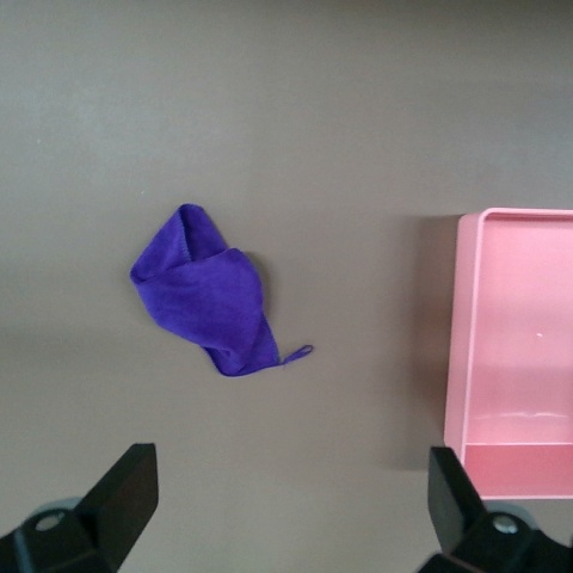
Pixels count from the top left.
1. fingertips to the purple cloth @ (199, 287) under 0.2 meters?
no
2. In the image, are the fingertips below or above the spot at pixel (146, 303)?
below
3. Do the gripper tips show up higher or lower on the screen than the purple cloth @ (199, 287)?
lower
